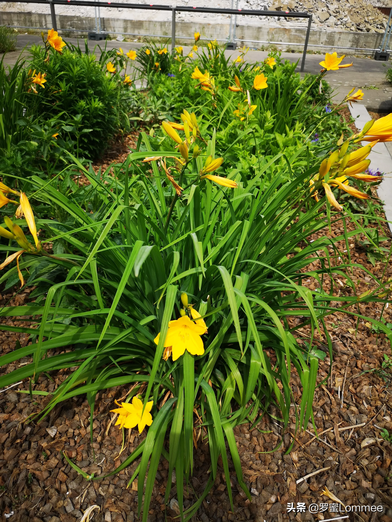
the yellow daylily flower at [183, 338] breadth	0.08 metres
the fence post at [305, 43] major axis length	0.56 metres
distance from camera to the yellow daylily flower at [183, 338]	0.97 metres
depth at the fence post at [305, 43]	4.19 metres
